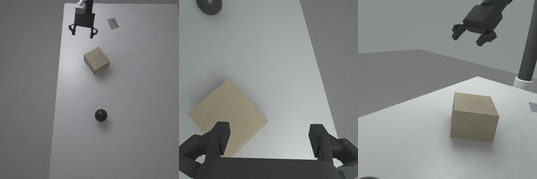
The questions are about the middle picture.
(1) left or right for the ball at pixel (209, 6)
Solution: Left.
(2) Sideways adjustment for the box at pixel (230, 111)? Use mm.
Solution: 76 millimetres left.
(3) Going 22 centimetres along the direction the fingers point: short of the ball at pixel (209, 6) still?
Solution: Yes.
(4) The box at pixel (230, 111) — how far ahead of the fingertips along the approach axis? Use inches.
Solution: 4.8 inches.
